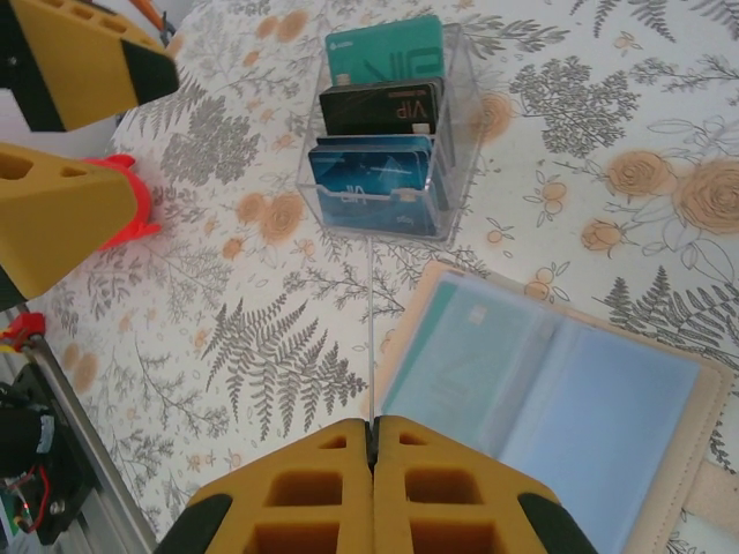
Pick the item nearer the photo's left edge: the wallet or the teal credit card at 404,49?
The teal credit card.

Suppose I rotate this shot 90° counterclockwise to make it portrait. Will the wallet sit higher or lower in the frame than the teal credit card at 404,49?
Higher.

